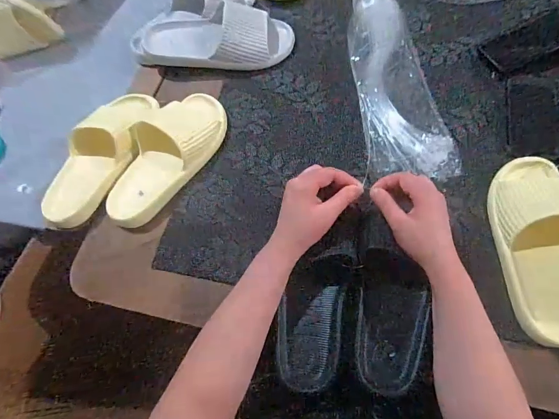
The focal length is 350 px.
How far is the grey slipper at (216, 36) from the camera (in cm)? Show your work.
Opposite edges: (137, 32), (294, 42)
True span across the view ≈ 27.6 cm
Span in pixels = √((294 − 137)² + (42 − 32)²) = 157 px
Distance from the camera = focal length × true span / span in pixels = 350 × 27.6 / 157 = 61.5 cm
